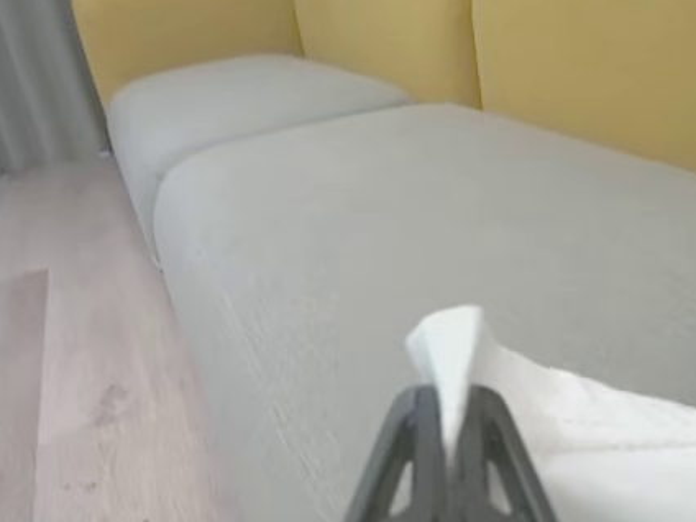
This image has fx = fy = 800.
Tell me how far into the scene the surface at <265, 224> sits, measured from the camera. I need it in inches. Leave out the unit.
35.4

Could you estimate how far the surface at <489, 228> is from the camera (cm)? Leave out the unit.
72.5

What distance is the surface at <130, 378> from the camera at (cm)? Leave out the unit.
141.4

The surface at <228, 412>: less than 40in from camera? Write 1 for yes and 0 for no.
1

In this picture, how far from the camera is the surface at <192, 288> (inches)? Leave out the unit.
35.9

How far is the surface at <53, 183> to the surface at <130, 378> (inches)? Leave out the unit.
68.8

